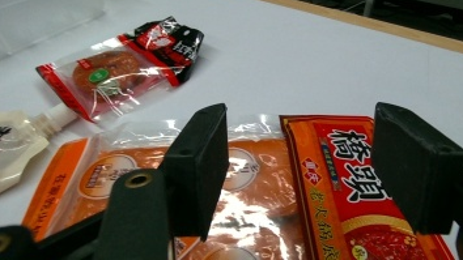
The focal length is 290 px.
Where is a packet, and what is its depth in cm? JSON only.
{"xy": [140, 62], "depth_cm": 28.6}
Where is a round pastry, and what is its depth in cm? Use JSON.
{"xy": [105, 73], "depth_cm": 26.6}
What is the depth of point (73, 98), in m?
0.252
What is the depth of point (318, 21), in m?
0.400
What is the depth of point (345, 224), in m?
0.172
